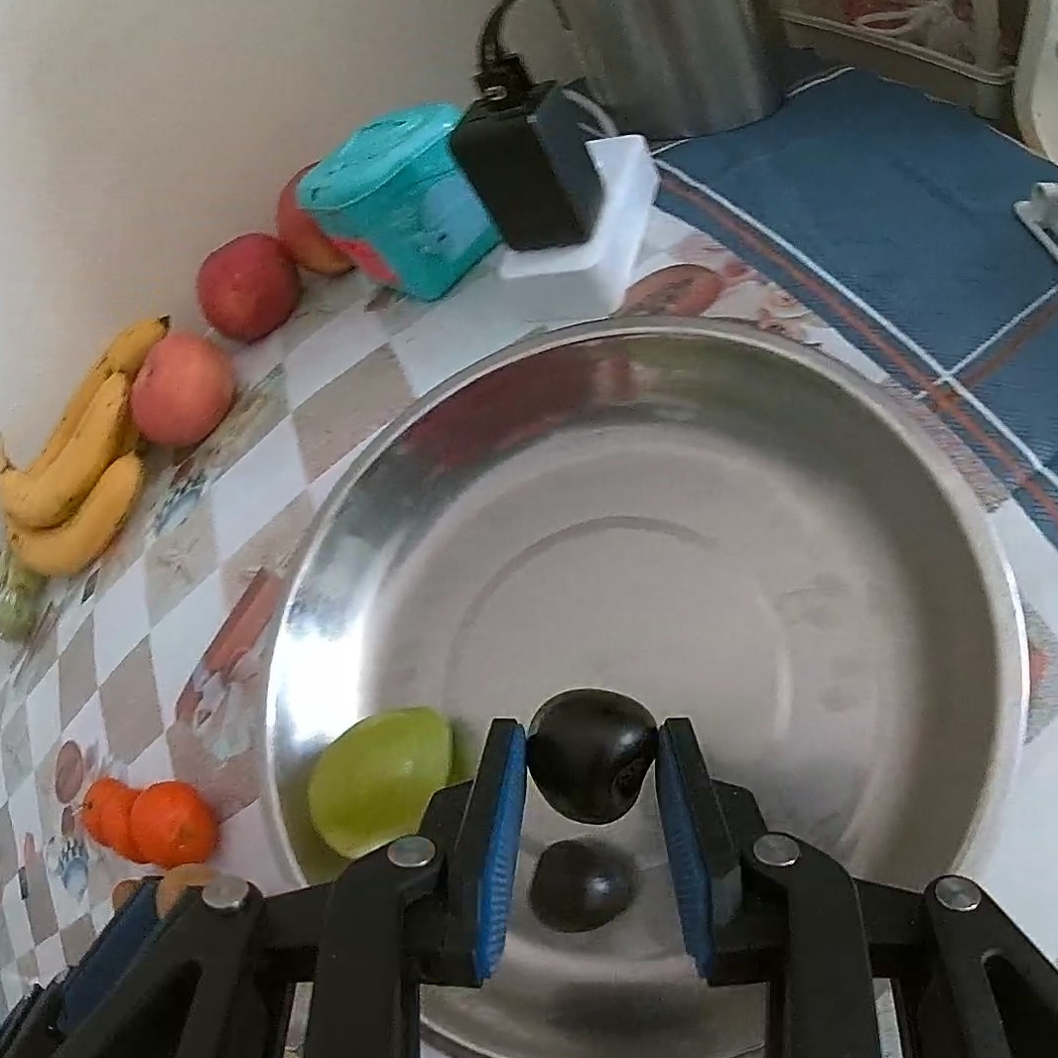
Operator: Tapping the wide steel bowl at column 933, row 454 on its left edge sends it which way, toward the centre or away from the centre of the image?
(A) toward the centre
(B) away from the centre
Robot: B
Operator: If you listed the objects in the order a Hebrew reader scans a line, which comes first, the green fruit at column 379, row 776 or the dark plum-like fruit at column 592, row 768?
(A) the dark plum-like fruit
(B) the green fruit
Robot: A
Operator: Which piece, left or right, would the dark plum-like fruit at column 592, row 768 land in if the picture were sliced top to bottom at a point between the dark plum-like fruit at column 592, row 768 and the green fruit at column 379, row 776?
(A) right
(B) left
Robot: A
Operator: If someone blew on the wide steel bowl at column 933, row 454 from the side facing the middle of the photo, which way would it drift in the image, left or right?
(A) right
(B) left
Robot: A
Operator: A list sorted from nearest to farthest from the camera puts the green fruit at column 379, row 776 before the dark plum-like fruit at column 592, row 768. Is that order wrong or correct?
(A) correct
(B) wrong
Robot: B
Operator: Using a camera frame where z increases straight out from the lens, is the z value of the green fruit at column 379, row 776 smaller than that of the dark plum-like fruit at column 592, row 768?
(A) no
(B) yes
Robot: A
